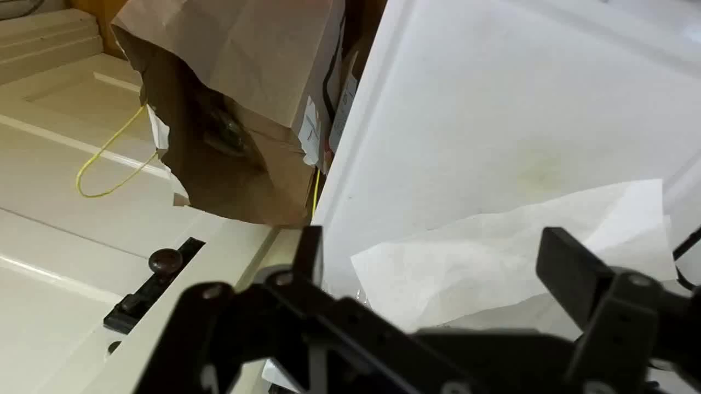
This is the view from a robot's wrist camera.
The tissue at 481,265 is more remote from the camera than the chopping board at 465,114 by 7.7cm.
A straight line from the tissue at 481,265 to the paper bag at 251,61 would be 36.6cm long.
The depth at the paper bag at 251,61 is 50.4cm.
